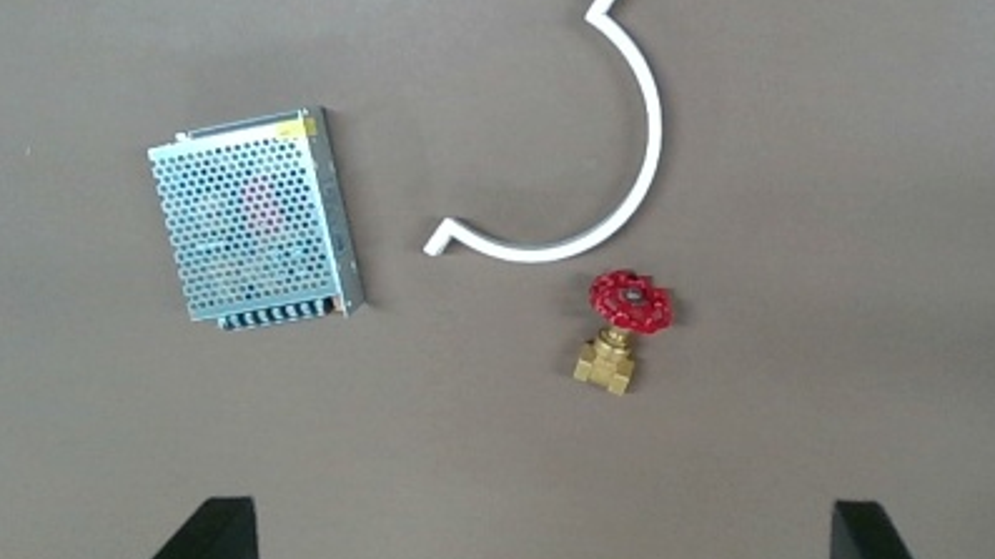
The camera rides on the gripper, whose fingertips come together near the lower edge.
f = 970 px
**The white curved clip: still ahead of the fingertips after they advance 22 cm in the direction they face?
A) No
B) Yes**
B)

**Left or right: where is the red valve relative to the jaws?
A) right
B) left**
A)

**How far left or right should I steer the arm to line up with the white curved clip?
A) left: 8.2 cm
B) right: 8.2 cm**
A)

